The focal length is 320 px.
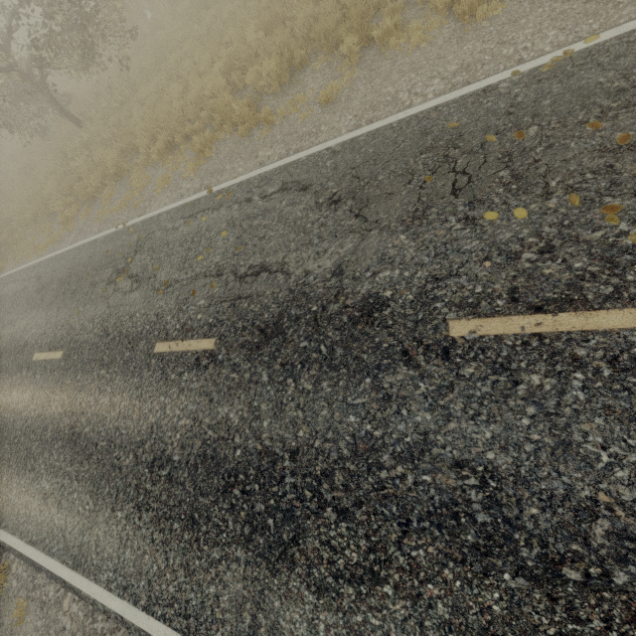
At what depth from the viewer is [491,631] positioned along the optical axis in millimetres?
2463

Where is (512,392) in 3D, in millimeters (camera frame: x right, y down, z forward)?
(1770, 674, 2896)

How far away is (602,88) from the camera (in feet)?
11.6

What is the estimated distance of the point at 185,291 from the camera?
19.5ft

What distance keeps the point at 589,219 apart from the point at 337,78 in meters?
5.66

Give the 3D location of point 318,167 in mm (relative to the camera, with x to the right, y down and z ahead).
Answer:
(9, -2593, 5477)

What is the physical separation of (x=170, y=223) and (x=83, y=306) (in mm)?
3062

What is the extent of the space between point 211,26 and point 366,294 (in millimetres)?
12600

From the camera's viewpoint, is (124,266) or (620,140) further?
(124,266)

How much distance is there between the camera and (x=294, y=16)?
27.9 ft

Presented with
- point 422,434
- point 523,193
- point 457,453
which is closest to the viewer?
point 457,453

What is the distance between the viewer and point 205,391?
479cm

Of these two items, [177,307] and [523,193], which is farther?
[177,307]

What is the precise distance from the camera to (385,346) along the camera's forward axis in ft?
11.9

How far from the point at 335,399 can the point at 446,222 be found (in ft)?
8.23

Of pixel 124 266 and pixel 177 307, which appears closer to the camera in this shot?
pixel 177 307

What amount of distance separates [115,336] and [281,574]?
5.49 m

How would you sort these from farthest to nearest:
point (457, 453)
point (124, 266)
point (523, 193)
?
point (124, 266) > point (523, 193) > point (457, 453)

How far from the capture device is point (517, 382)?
2.90 metres

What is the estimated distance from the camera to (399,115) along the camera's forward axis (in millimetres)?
5008

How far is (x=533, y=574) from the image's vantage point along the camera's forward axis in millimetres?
2447

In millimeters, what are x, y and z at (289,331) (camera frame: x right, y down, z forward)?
(-391, 185, 4387)

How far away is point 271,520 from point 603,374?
11.7 feet
